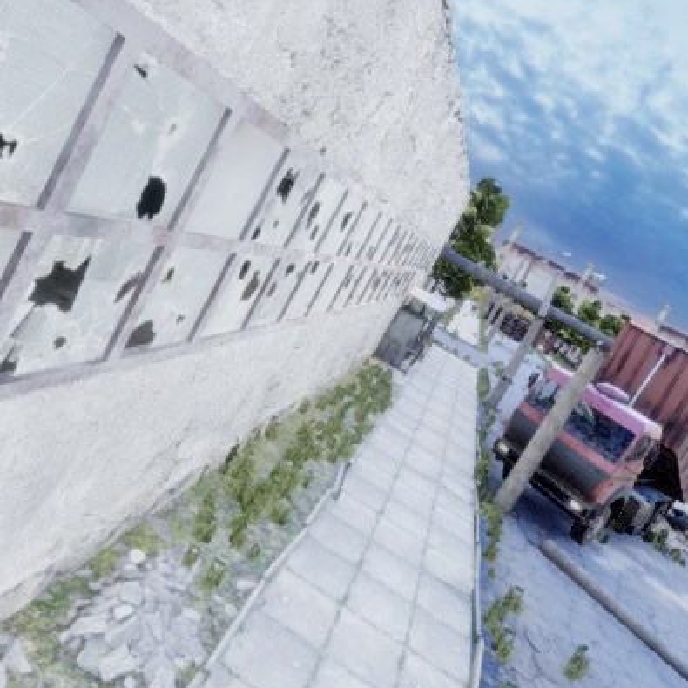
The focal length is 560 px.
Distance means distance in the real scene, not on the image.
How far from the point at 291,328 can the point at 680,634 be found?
11.5 metres

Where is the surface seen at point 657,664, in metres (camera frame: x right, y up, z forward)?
(6.12, -6.15, 10.96)

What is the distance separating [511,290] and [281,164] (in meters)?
22.2

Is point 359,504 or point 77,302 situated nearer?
point 359,504

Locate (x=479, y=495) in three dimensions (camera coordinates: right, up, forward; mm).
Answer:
(3467, -3738, 14168)

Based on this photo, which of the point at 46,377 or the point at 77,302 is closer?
the point at 46,377

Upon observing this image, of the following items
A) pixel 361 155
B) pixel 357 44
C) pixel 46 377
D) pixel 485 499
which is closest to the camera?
pixel 46 377

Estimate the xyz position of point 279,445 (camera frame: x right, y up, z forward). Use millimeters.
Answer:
(-1235, -1968, 11596)

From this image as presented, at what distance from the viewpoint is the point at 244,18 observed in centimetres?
362

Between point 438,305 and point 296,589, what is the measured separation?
15.5 m

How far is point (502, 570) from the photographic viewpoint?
37.3 ft

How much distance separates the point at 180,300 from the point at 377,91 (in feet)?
37.4

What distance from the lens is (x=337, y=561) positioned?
8.97 meters

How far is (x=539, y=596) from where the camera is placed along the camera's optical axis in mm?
11127

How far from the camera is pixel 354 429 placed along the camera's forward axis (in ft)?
43.1

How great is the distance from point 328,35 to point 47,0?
937 inches

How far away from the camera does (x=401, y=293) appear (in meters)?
21.3

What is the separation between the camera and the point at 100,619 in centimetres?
593

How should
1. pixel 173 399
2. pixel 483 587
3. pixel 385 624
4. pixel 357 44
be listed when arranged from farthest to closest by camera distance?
pixel 483 587, pixel 385 624, pixel 173 399, pixel 357 44

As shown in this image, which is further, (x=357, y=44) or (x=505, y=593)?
(x=505, y=593)

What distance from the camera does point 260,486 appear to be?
917cm

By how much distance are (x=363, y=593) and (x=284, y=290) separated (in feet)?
60.7

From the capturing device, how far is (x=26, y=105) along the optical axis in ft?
49.7
